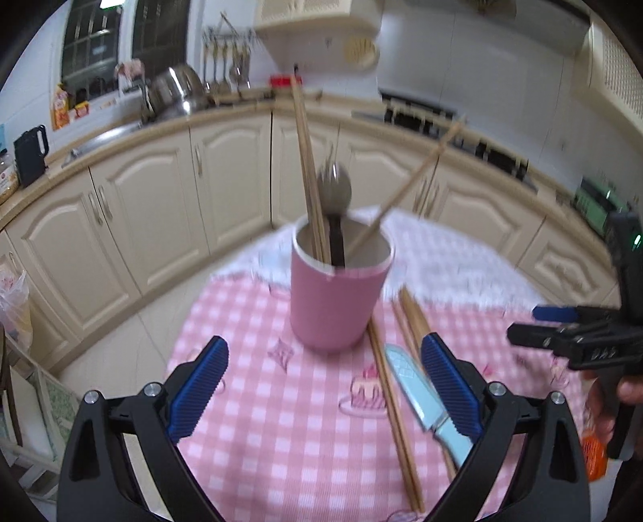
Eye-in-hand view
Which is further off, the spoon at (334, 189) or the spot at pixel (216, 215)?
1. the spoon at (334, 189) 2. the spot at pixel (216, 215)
2. the spot at pixel (216, 215)
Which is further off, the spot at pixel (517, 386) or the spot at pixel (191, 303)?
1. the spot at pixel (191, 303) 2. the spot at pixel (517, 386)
1. the spot at pixel (191, 303)
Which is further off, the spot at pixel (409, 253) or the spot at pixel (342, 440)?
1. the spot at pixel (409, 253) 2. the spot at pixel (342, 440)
1. the spot at pixel (409, 253)
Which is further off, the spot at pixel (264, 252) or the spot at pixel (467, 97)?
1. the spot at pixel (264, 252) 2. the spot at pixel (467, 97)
2. the spot at pixel (467, 97)
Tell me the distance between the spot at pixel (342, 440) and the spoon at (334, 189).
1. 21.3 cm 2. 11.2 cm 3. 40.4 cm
1. 21.3 cm
